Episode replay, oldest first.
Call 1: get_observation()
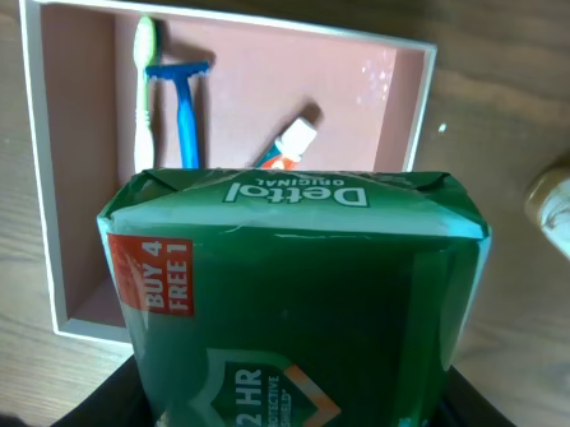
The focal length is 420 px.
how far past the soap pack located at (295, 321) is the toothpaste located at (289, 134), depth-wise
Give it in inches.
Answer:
9.0
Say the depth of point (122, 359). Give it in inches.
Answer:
14.9
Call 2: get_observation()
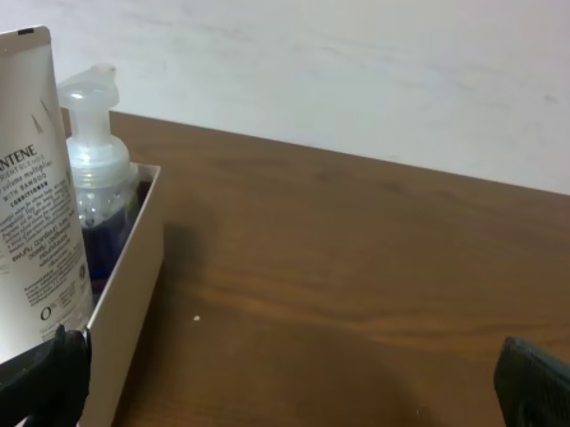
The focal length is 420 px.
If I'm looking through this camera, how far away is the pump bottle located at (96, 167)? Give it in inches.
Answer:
10.0
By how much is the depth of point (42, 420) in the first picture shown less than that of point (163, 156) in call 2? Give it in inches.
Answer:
4.7
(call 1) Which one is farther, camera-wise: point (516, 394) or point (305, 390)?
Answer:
point (516, 394)
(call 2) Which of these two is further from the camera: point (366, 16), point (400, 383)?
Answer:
point (366, 16)
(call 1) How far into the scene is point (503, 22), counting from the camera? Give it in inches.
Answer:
10.1
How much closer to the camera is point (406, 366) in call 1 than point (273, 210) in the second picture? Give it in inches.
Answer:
15.9
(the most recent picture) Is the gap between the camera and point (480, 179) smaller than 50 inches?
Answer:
Yes
